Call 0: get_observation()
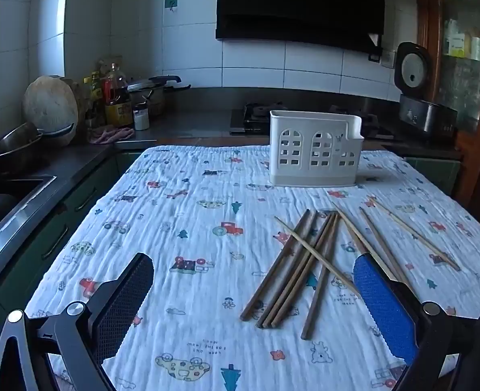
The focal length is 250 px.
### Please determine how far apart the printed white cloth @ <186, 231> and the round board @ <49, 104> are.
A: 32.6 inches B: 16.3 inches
A

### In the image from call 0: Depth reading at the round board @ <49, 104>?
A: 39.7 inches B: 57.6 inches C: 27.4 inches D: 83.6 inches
C

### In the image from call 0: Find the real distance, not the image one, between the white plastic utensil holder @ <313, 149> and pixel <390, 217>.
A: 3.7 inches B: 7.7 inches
B

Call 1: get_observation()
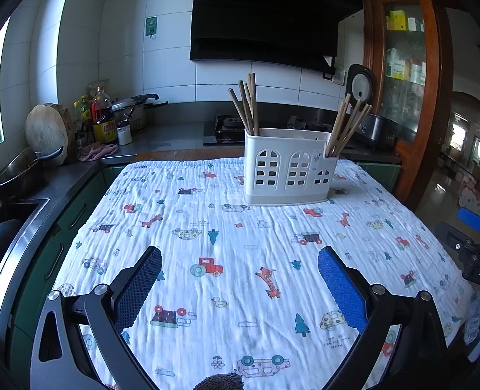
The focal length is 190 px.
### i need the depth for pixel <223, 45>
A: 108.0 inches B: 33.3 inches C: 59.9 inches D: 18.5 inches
B

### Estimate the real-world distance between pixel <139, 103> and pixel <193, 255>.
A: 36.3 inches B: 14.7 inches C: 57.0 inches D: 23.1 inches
A

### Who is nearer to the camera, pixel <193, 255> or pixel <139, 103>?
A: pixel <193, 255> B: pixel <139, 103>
A

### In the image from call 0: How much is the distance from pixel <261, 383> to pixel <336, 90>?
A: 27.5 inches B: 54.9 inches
B

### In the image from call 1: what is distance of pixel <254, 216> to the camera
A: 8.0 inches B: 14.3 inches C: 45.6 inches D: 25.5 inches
B

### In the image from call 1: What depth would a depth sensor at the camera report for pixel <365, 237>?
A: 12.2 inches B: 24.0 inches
A

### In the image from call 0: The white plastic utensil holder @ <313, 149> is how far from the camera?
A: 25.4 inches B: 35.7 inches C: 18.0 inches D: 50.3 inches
C

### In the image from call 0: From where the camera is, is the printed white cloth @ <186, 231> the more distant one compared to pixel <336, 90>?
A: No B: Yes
A

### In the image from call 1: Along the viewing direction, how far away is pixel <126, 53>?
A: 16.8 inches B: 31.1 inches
B

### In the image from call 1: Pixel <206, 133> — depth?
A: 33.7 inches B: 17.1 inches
A

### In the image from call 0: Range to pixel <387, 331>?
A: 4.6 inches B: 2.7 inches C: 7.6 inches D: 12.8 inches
B

